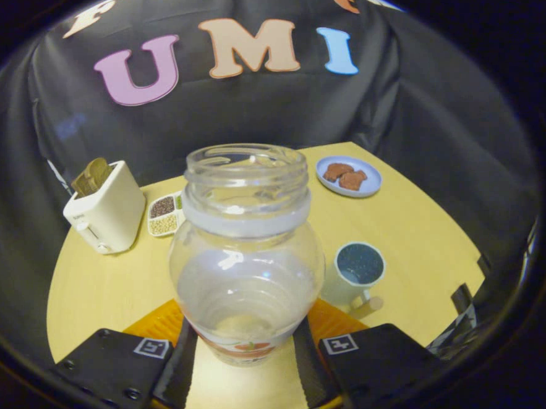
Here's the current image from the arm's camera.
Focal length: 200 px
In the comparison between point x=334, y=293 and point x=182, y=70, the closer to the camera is point x=334, y=293.
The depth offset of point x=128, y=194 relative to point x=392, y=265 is six centimetres.
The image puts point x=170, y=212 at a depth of forty-five centimetres.
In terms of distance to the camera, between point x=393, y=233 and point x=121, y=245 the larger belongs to point x=393, y=233.
